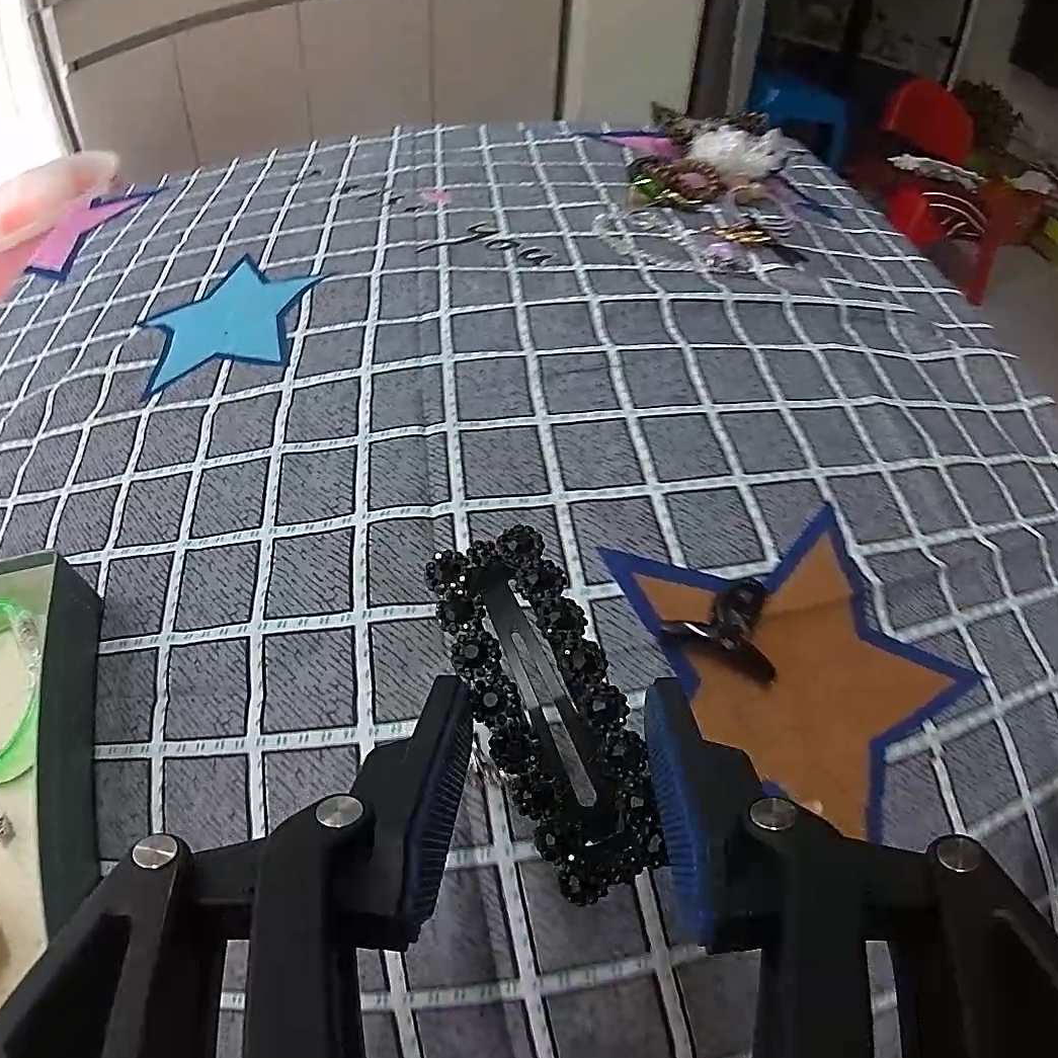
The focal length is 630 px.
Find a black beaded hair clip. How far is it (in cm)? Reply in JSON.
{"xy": [571, 762], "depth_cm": 11.5}
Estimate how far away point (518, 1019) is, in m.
0.141
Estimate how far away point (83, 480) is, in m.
0.240
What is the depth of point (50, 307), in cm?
32.5
